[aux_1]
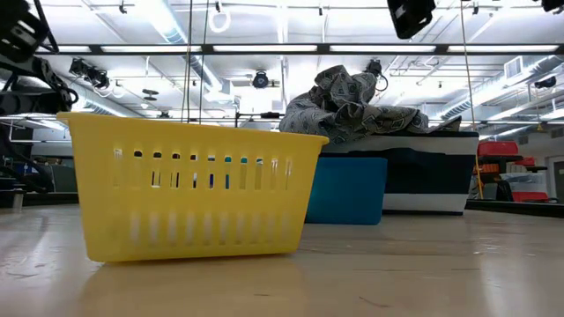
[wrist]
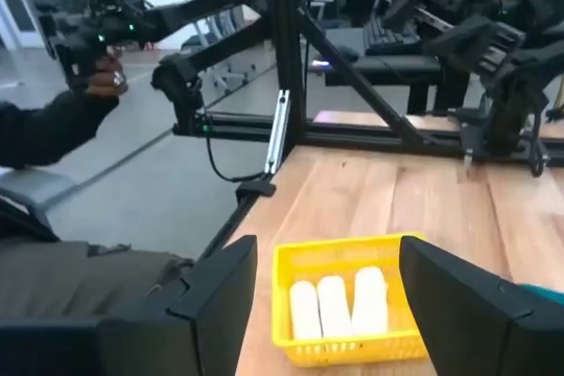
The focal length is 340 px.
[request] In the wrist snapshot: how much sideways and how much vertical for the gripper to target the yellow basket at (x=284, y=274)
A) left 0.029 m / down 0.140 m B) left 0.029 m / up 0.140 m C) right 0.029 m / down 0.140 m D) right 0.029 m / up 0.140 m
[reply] A
